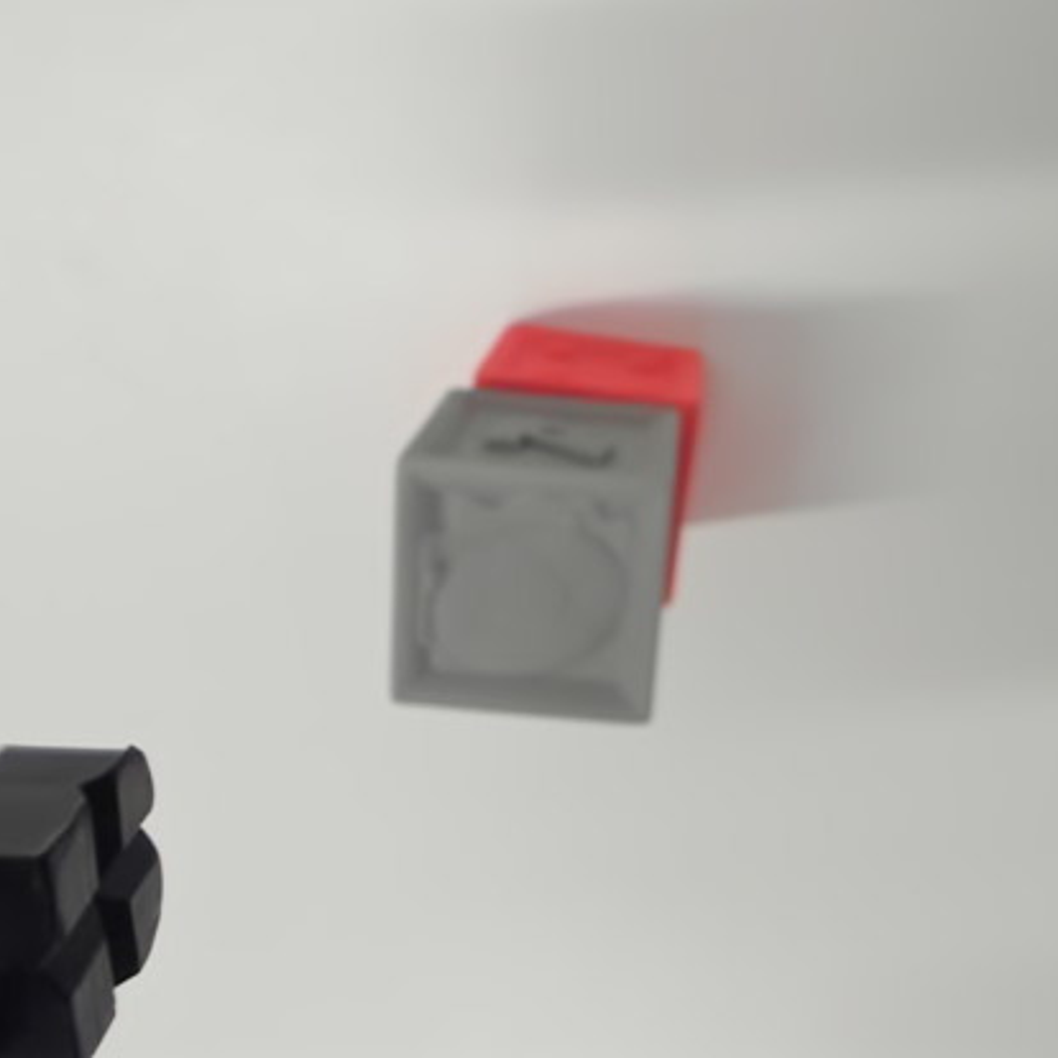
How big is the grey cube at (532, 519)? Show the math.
Real span: about 7.2 cm
Endpoints: (515, 709), (544, 396)
Span in the image = sqrt((544 - 515)^2 + (709 - 396)^2) = 314 px
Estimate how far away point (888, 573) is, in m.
0.374
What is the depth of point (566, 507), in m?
0.259
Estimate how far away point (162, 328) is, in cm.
35.6
